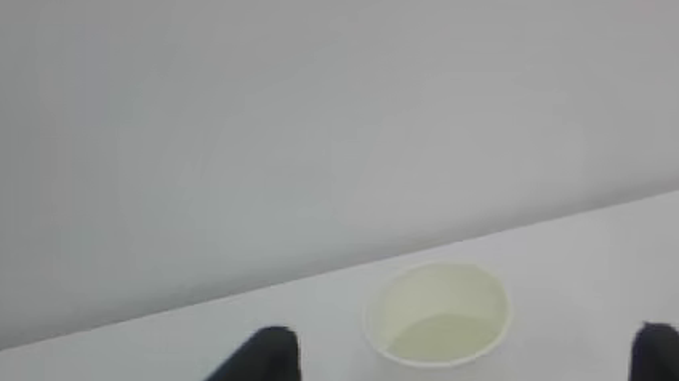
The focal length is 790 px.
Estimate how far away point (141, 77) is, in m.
0.542
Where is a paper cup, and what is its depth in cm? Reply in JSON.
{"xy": [437, 324], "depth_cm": 47.5}
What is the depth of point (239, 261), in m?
0.652
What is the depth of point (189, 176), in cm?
59.5
